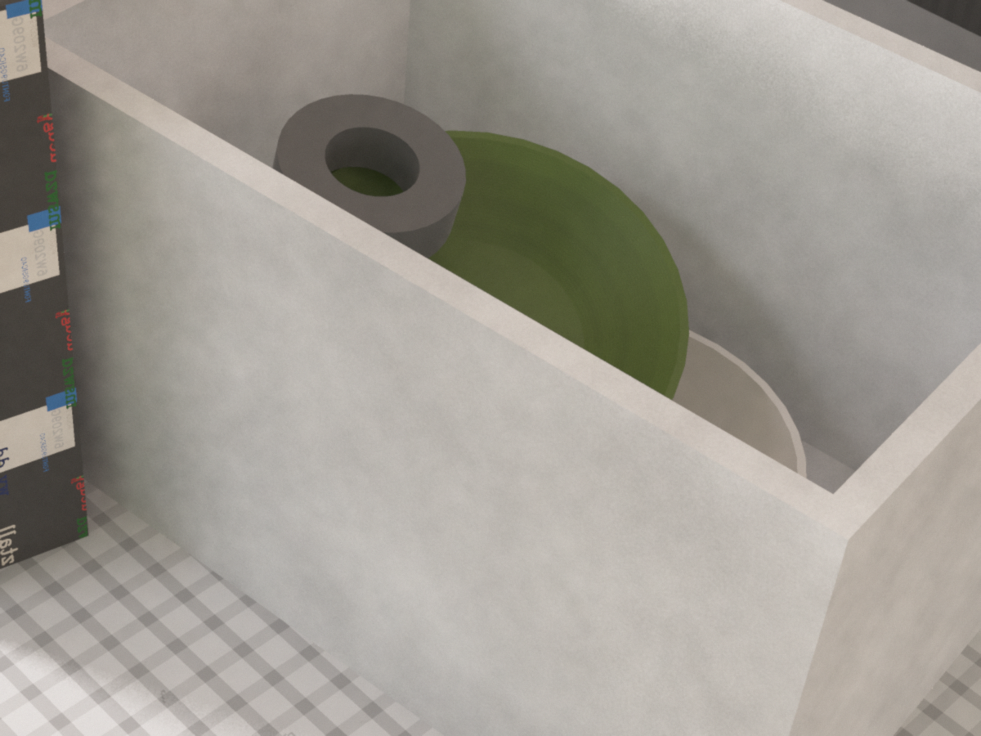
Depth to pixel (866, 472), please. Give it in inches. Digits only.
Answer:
18.1
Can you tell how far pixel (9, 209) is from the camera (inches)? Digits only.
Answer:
21.5
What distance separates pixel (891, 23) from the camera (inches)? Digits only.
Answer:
36.9
